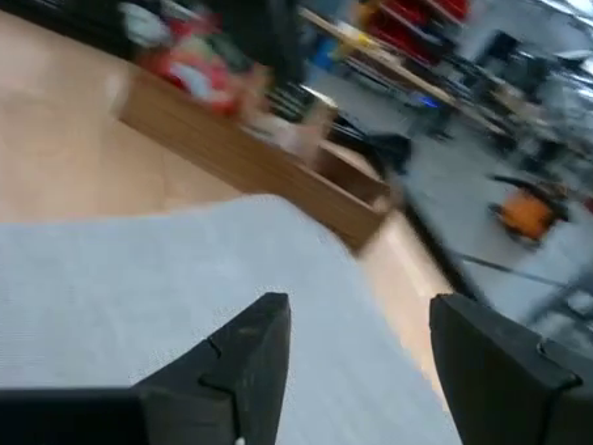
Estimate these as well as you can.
Question: Farther one, the spot at pixel [424, 327] or the spot at pixel [558, 63]? Answer in a sentence.
Answer: For the spot at pixel [424, 327] versus the spot at pixel [558, 63], the deeper object is the spot at pixel [558, 63].

Question: For this image, is the camera closer to the spot at pixel [415, 122] or not, when compared with the spot at pixel [529, 68]? Write 1 for yes and 0 for no.
Answer: 1

Question: Estimate the distance between the camera and the spot at pixel [47, 225]. In feet, please. Answer in a sentence.
Answer: The estimated depth of the spot at pixel [47, 225] from the camera is 0.8 feet.

Question: Would you say the spot at pixel [470, 263] or the spot at pixel [321, 128] is farther from the camera? Answer in a sentence.
Answer: Of the spot at pixel [470, 263] and the spot at pixel [321, 128], the one with the larger depth is the spot at pixel [470, 263].

